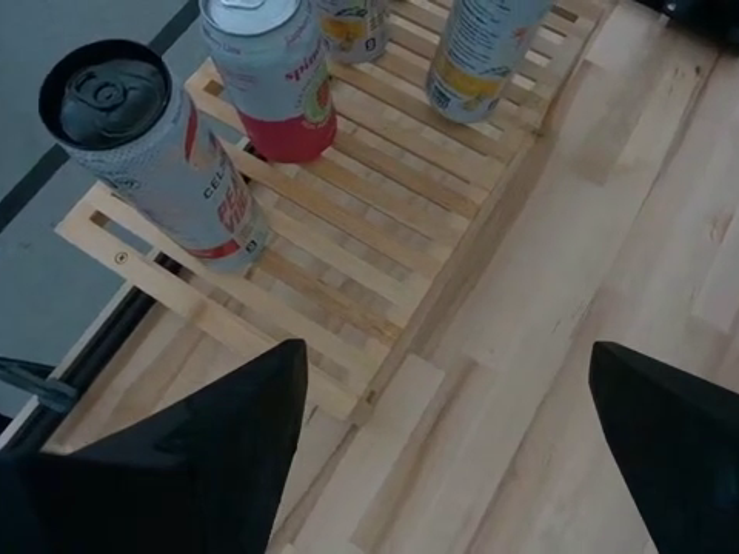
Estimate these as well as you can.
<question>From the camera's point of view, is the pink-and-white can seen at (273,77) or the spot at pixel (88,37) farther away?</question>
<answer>The spot at pixel (88,37)</answer>
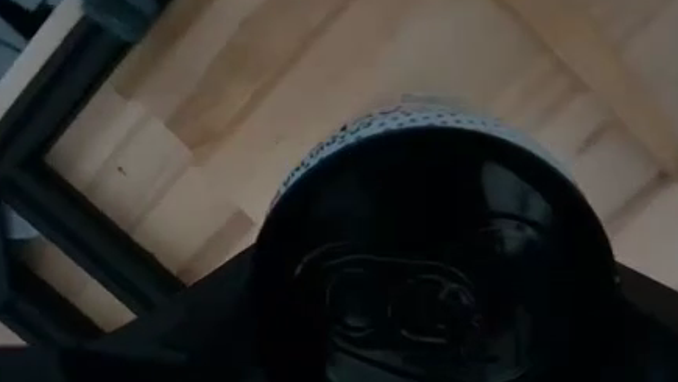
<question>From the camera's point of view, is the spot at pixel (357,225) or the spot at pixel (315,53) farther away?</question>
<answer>The spot at pixel (315,53)</answer>
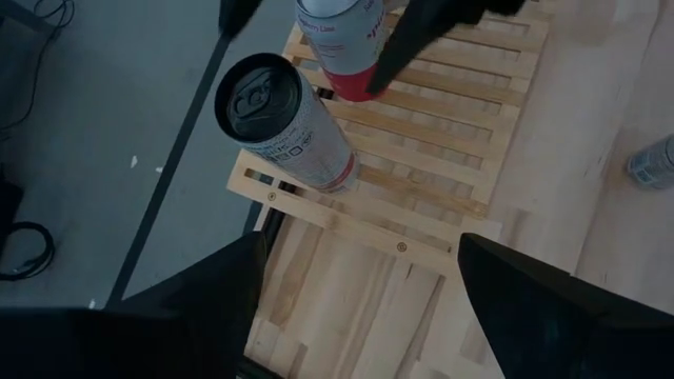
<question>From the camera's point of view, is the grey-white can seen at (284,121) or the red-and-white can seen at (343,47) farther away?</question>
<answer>The red-and-white can</answer>
